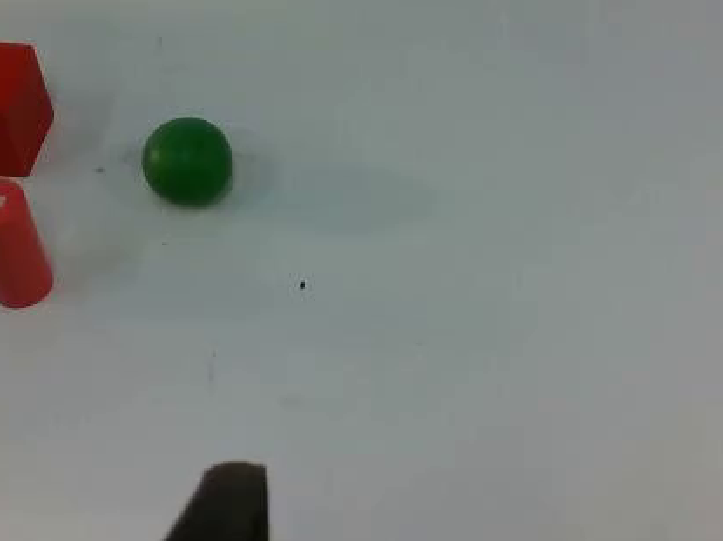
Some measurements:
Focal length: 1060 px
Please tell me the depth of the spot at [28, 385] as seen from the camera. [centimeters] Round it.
~46cm.
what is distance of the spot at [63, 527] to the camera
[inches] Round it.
~16in.
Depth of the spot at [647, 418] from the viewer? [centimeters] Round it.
~45cm.
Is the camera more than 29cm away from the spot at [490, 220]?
Yes.
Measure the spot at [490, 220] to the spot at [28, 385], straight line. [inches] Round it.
~9in.
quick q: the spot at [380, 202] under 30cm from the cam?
No.
